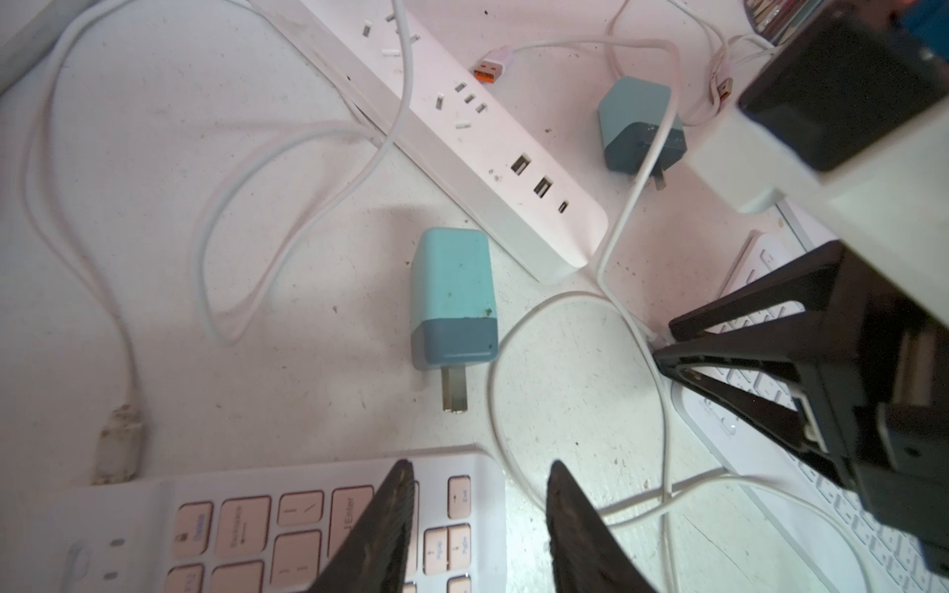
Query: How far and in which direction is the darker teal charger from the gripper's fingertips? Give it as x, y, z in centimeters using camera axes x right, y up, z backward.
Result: (9.1, 13.8, -9.0)
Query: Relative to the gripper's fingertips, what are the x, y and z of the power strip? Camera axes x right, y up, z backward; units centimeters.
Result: (-0.6, 11.6, -5.1)
